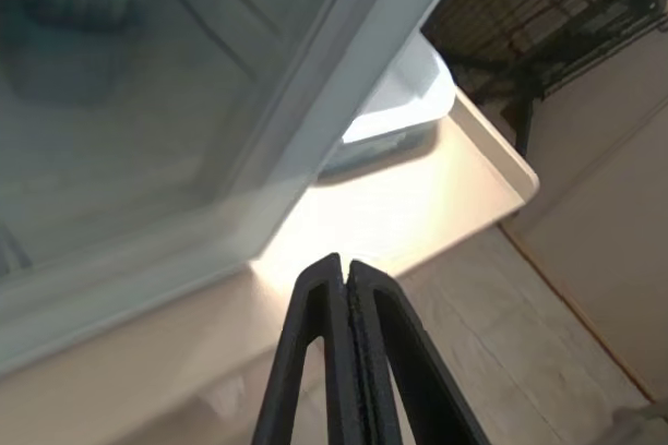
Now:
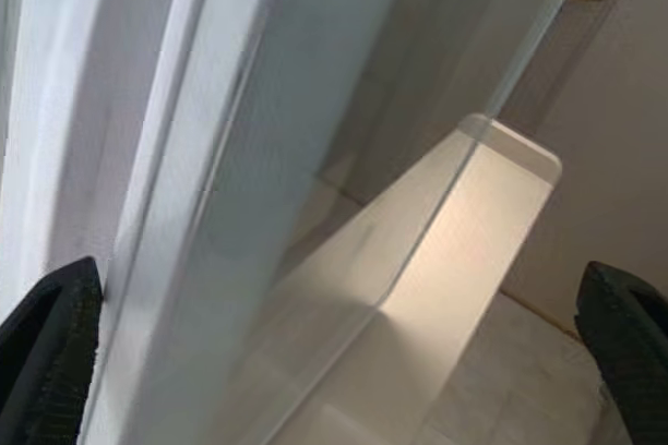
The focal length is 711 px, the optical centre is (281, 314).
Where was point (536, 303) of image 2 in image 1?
[583, 311]
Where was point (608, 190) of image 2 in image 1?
out of view
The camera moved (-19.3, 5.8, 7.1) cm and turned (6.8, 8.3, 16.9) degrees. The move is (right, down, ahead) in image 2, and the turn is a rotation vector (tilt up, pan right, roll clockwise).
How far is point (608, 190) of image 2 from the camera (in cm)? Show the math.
Same point in image 1: out of view, so can't triangulate
Estimated depth ≈ 188.2 cm
